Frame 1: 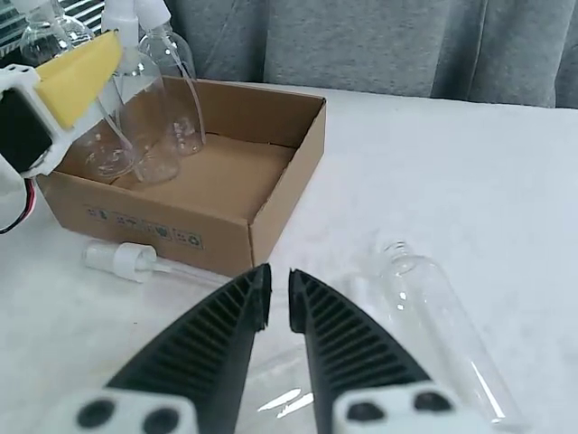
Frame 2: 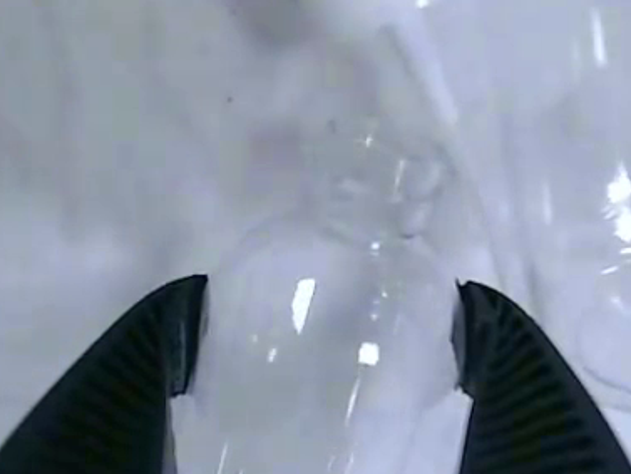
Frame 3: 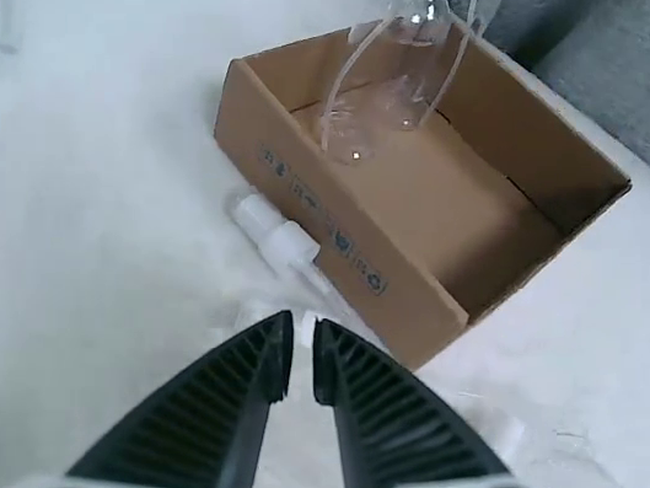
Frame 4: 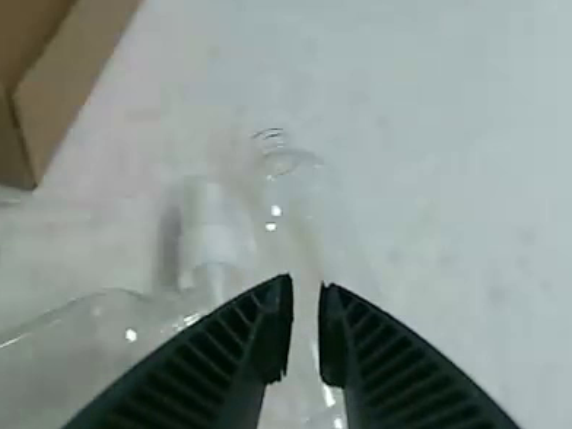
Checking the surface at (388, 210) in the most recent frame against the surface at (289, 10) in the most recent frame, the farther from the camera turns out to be the surface at (289, 10) in the most recent frame.
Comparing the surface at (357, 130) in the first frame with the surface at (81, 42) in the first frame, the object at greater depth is the surface at (357, 130) in the first frame.
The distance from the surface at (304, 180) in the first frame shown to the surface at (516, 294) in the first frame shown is 6 inches.
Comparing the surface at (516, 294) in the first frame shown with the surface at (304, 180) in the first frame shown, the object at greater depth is the surface at (304, 180) in the first frame shown.
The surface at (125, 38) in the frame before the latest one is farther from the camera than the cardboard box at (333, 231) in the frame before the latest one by 3 inches.
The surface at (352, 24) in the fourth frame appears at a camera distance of 13 inches.
